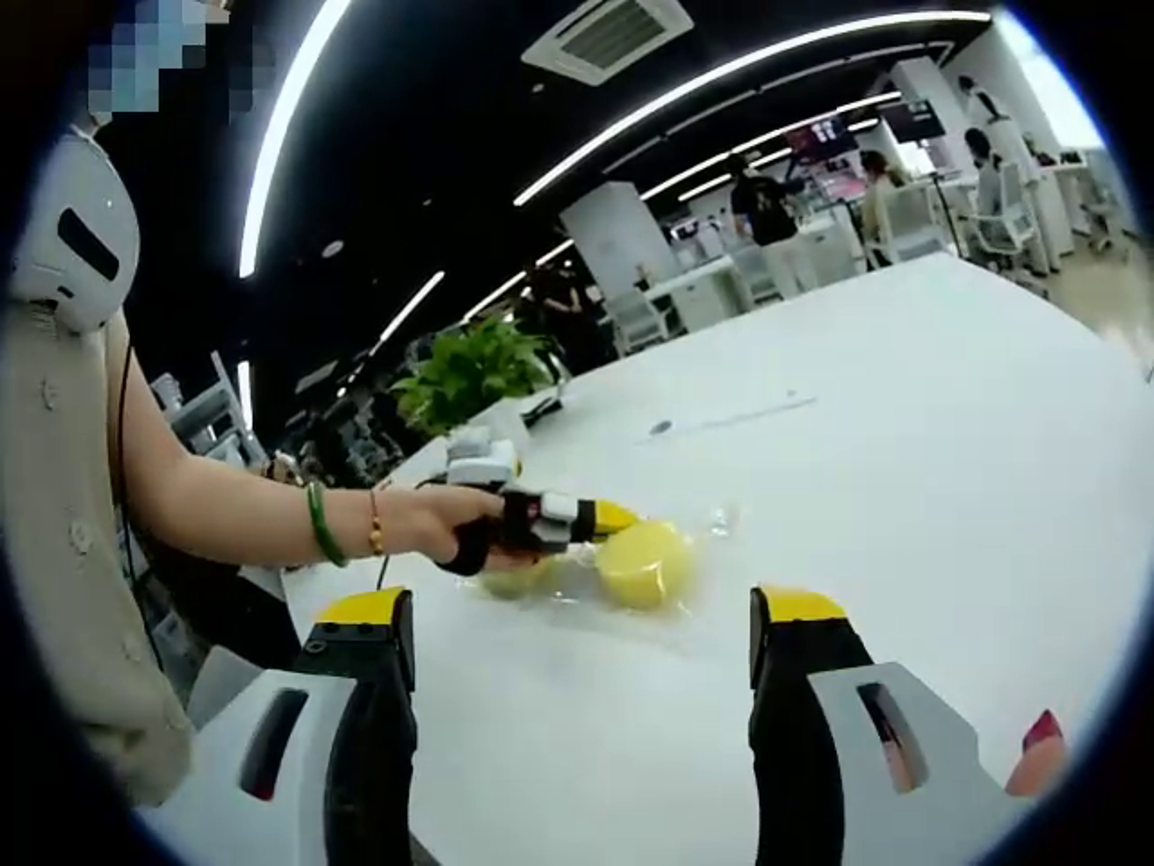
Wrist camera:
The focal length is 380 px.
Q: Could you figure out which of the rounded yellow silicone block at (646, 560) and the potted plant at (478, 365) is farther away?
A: the potted plant
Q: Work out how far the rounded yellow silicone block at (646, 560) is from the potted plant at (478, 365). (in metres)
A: 0.652 m
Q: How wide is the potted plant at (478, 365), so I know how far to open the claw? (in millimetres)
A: 185 mm
